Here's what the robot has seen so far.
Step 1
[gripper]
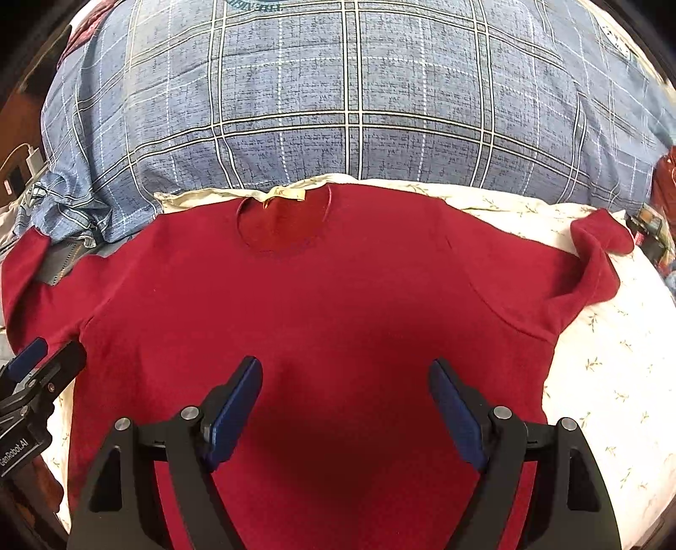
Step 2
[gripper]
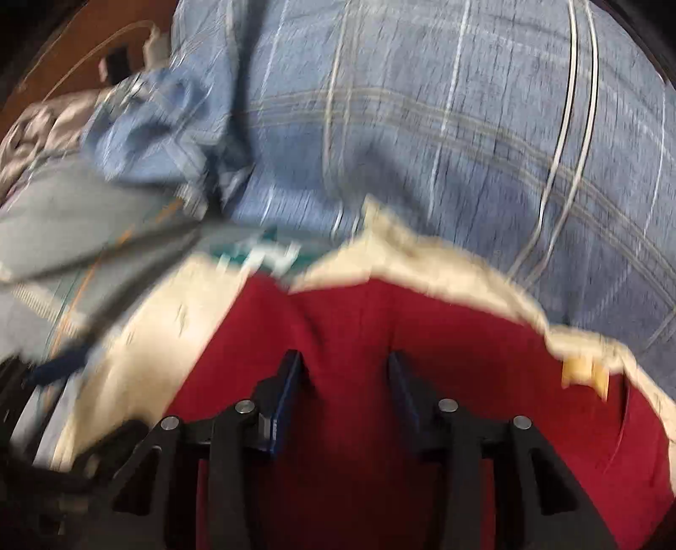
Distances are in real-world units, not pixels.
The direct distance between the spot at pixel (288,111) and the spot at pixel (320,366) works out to 7 inches.
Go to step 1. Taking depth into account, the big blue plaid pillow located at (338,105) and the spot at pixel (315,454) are 12 inches apart.
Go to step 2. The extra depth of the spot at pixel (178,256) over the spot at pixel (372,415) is 4 inches.
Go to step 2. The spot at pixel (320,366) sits 4 inches from the camera.
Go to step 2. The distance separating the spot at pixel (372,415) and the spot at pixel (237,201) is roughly 9 inches.
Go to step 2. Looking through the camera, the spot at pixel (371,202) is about 6 inches away.
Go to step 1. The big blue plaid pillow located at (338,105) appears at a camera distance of 9 inches.
